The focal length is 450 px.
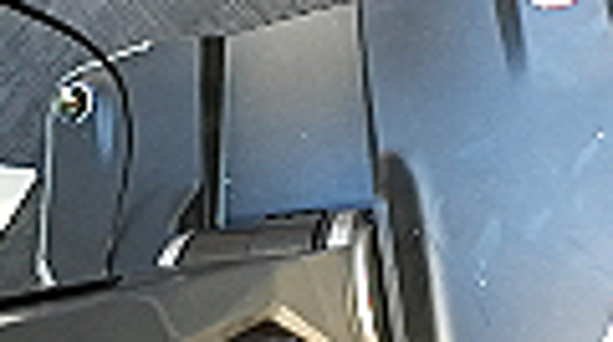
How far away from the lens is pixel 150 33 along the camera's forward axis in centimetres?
89.4

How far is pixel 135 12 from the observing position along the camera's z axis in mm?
908

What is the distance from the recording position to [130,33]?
908 millimetres

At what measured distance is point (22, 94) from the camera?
3.253ft

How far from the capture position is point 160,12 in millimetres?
888

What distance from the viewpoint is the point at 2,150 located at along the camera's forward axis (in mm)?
998

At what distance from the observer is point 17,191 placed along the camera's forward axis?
0.871m

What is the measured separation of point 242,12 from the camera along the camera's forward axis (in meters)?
0.828

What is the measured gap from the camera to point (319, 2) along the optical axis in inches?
30.87
